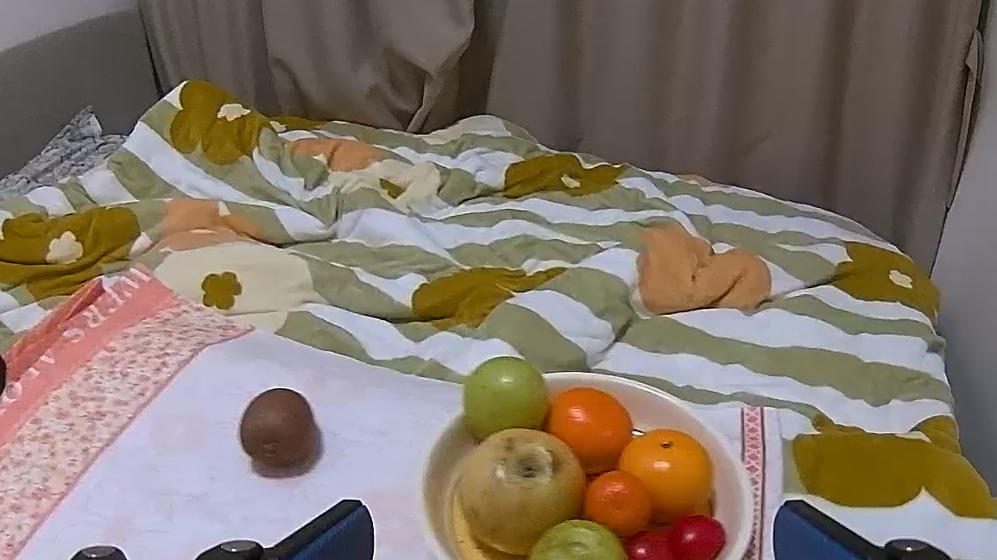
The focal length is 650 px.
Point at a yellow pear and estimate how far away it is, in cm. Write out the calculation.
Location: (521, 488)
Endpoints: (469, 523), (572, 451)
Size in the image = √((572 − 469)² + (523 − 451)²) = 126 px
Physical size ≈ 6.9 cm
Depth = focal length × physical size ÷ size in the image = 650 × 6.9 ÷ 126 = 35.6 cm
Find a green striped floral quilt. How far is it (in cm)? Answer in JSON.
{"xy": [524, 254], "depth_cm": 99.7}
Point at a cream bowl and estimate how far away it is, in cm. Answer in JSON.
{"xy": [732, 514], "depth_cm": 37.1}
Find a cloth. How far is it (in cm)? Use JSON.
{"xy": [127, 446], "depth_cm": 39.9}
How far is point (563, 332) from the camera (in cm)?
81.1
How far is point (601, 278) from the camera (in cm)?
89.6
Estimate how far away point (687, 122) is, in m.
1.390
